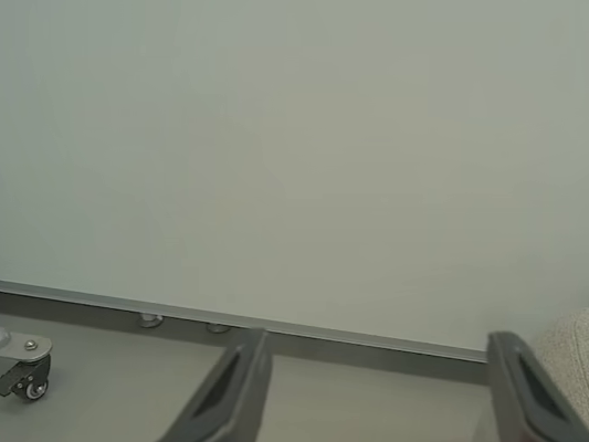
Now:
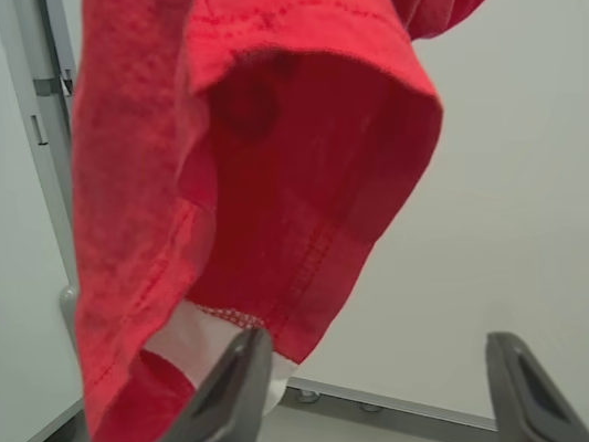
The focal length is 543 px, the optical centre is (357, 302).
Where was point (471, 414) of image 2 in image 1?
[321, 327]
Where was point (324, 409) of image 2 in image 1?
[167, 332]
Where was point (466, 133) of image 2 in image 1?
[290, 31]
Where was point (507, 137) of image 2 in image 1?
[331, 37]
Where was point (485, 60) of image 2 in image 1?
out of view
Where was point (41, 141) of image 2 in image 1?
out of view
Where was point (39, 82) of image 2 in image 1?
out of view
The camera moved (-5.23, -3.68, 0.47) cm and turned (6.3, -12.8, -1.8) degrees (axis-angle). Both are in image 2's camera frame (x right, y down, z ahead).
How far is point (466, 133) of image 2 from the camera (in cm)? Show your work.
Match in image 1: (290, 31)
Lens distortion: small
Corrected for the turn = (290, 31) rotated by (-6.3, 12.8, 1.8) degrees = (419, 102)
Shift in x = 419 − 466 = -47 px
Pixels from centre = 419 − 357 = 62 px
Depth = (focal length × move right − pixels from centre × move ahead) ÷ shift = (543 × (-5.23) − 62 × 0.47) ÷ (-47) = (-2839.89 − 29.14) ÷ (-47) = -2869.03 ÷ (-47) = 61.0 cm
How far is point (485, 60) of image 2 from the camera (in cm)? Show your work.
Match in image 1: out of view, so can't triangulate
Depth ≈ 56.0 cm
